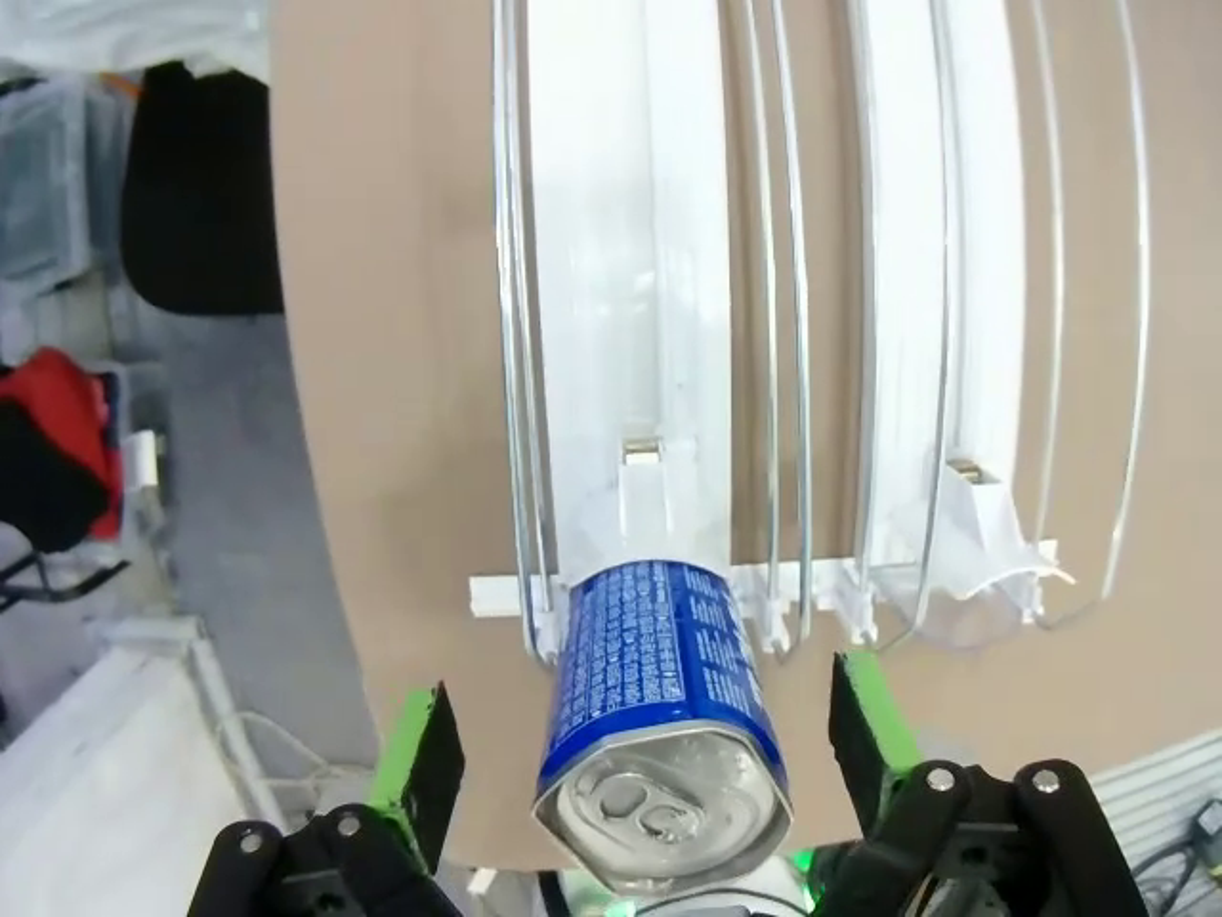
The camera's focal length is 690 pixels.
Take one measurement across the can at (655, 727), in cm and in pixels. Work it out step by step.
Physical span ≈ 4.7 cm
Edge pixels: (542, 761), (760, 696)
Span in the image = √((760 − 542)² + (761 − 696)²) = 227 px
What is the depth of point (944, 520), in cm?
22.7
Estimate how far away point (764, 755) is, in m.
0.125
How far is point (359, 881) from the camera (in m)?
0.083
